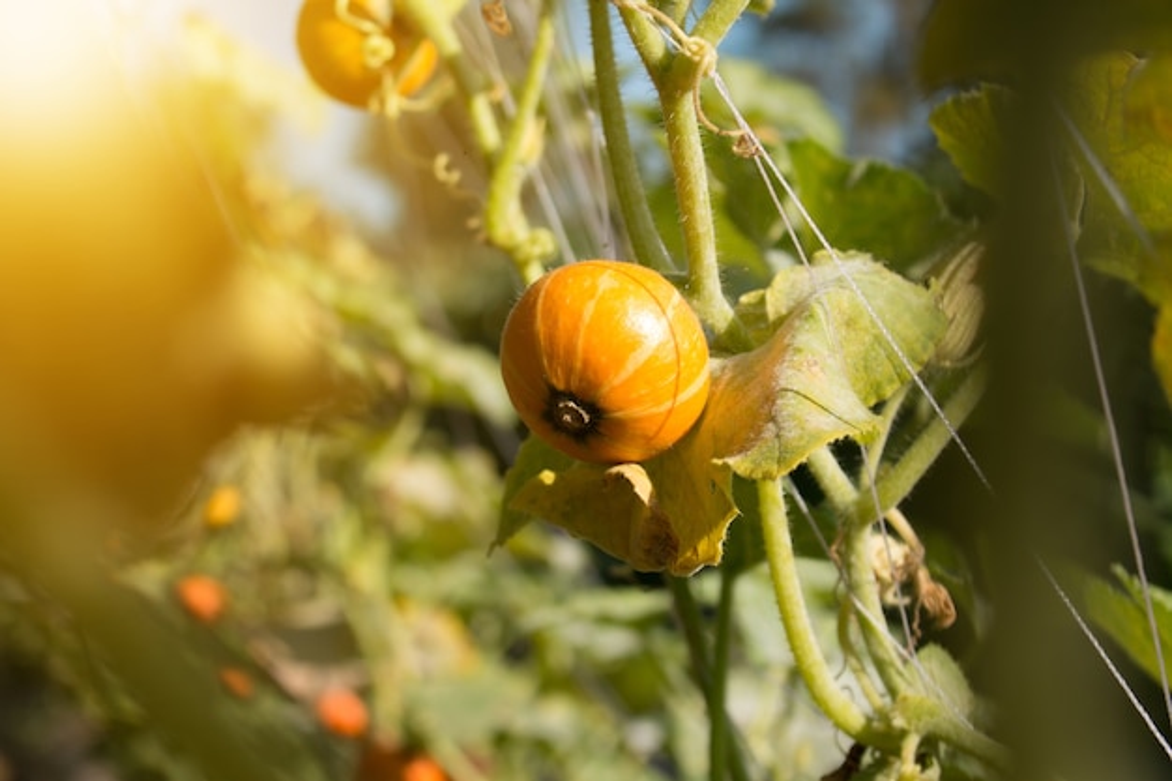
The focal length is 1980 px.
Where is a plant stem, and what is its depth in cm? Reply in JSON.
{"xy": [804, 624], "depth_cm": 91.7}
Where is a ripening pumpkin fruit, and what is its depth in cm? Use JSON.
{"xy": [605, 362], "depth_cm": 86.2}
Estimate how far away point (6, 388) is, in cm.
74.8
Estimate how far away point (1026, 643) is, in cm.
52.7
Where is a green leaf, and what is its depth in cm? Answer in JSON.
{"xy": [815, 364], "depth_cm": 83.0}
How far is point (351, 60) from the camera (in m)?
1.116
